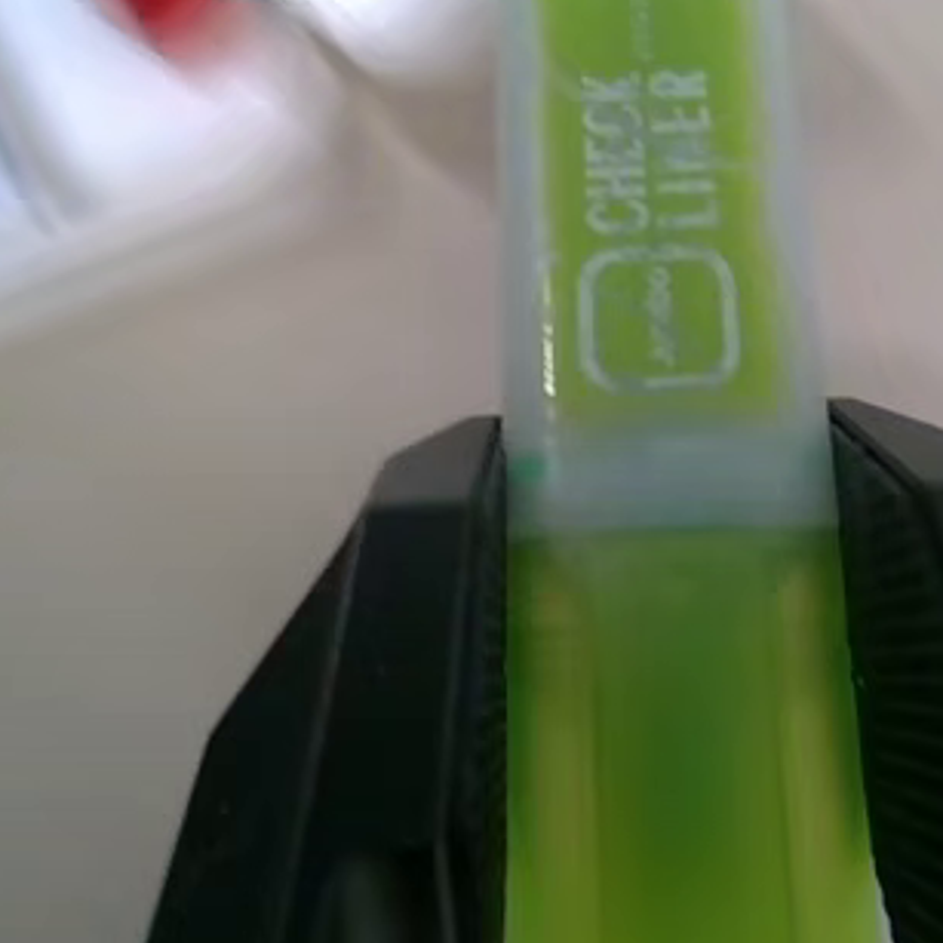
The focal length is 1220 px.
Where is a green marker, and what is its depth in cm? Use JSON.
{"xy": [692, 876], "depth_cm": 8.1}
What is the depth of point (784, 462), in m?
0.087
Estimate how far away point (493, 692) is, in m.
0.070
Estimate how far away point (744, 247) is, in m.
0.092
